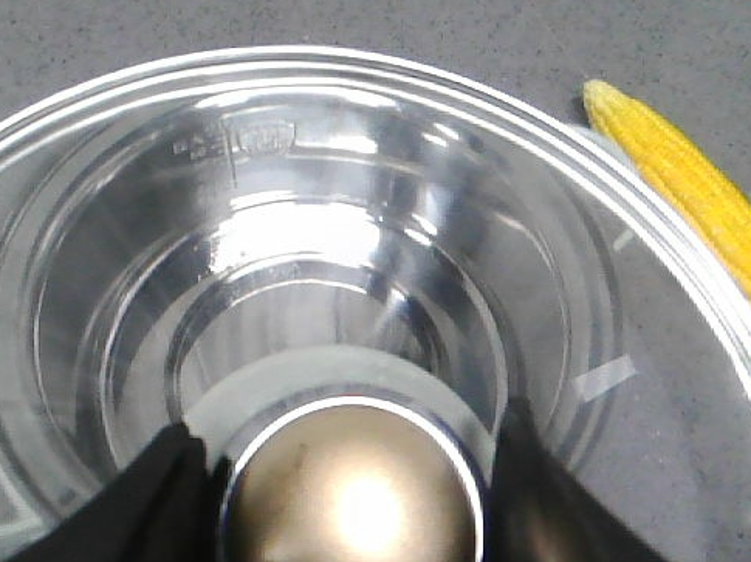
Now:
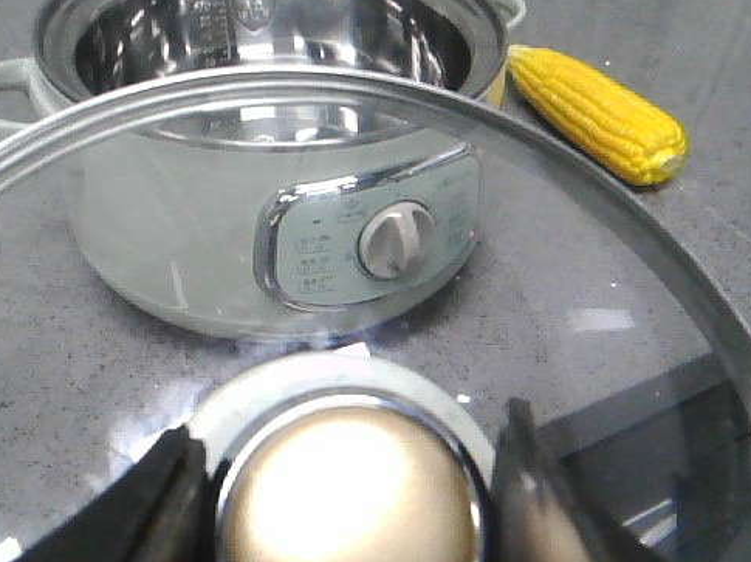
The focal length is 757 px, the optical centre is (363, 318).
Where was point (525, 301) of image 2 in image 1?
hidden
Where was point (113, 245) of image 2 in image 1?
out of view
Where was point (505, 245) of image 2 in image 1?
hidden
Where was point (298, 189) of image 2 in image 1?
out of view
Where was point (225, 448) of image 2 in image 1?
moved
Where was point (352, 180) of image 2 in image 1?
out of view
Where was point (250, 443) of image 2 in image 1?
moved
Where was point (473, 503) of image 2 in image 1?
moved
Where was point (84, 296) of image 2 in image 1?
hidden
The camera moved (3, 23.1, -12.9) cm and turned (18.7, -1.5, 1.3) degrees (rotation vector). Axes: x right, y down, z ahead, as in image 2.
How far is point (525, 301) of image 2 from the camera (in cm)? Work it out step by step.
Same point in image 1: hidden, so can't triangulate
Estimated depth ≈ 45.4 cm
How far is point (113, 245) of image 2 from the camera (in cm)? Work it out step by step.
Same point in image 1: out of view, so can't triangulate
Estimated depth ≈ 37.3 cm
